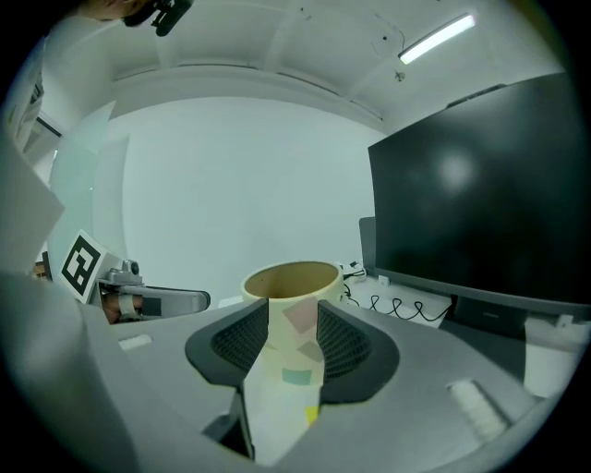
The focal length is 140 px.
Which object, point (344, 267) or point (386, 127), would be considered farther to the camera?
point (386, 127)

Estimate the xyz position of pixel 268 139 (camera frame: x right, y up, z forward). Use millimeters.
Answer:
(-265, 929, 1226)

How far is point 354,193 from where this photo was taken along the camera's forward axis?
62.82 inches

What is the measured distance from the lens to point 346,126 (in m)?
1.65

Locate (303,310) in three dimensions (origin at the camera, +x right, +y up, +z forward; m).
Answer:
(0.010, -0.092, 0.152)

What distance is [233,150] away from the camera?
1.10m

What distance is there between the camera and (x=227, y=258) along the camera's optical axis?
106.8cm

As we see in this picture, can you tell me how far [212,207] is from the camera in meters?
1.04

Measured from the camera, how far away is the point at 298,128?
53.40 inches

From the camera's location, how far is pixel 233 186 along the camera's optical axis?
3.610 ft

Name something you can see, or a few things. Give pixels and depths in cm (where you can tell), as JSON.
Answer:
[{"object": "yellow block", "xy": [311, 417]}, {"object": "container", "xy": [291, 278], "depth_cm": 31.7}]

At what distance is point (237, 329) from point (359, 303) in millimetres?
424

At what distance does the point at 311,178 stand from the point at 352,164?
691 mm

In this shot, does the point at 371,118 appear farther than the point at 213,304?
Yes

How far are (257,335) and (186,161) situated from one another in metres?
1.44

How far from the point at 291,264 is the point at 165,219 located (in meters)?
1.19

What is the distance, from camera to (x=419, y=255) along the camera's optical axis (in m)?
0.21

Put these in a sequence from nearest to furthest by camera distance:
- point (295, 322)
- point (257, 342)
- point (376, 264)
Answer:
point (257, 342), point (295, 322), point (376, 264)
